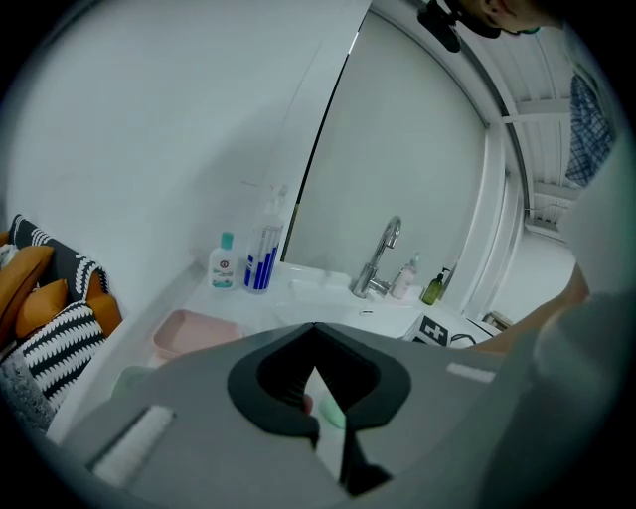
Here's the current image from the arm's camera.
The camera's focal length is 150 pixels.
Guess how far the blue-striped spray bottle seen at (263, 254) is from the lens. ~0.304 metres
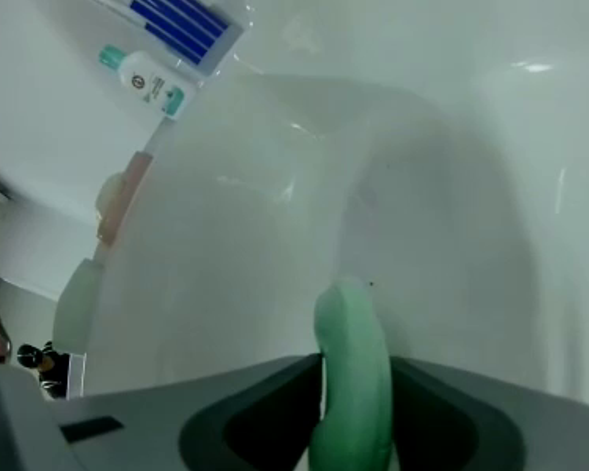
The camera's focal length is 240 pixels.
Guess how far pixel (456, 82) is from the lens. ~0.121 metres
